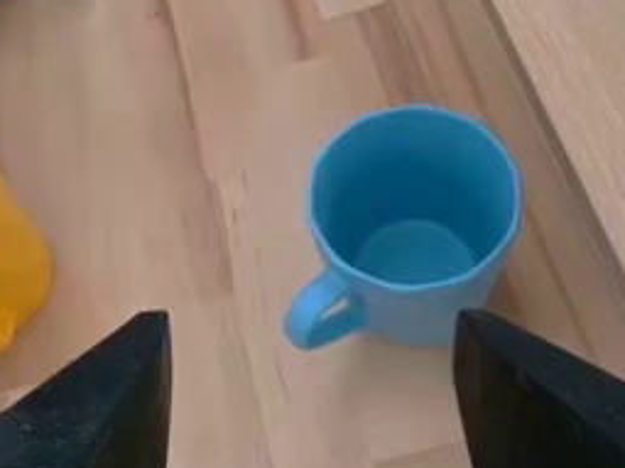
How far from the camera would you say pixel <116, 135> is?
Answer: Looks like 489 millimetres.
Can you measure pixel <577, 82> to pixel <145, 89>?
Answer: Roughly 294 millimetres.
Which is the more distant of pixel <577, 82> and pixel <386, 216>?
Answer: Probably pixel <386, 216>.
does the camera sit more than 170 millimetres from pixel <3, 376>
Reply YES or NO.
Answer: YES.
